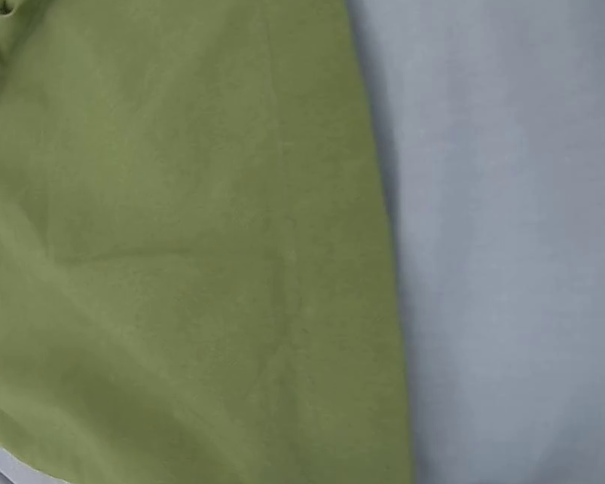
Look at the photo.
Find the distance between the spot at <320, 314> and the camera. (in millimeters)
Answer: Around 88 millimeters.
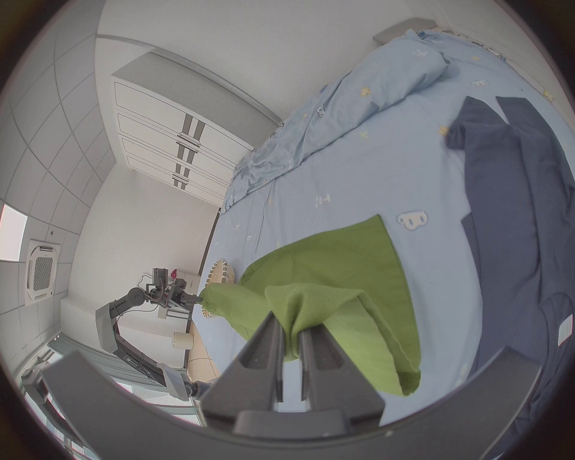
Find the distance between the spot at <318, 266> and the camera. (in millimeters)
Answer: Around 318 millimeters.
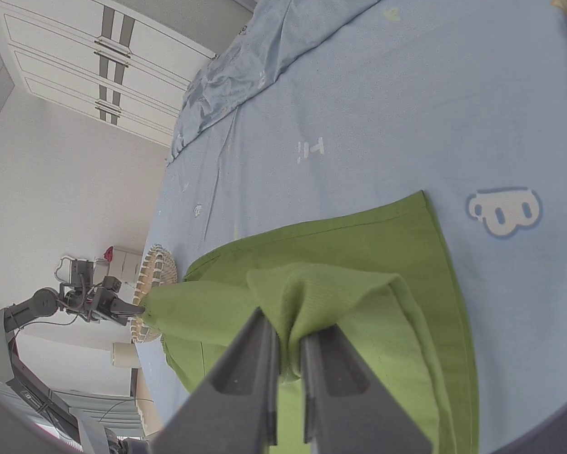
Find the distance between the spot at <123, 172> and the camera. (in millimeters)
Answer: Around 2632 millimeters.
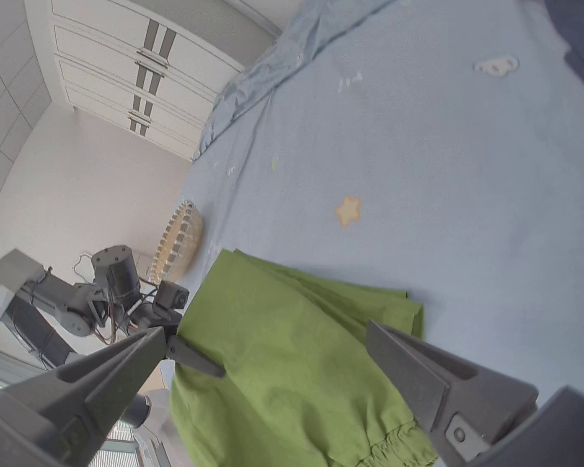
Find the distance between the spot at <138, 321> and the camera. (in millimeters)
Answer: Around 214 millimeters.
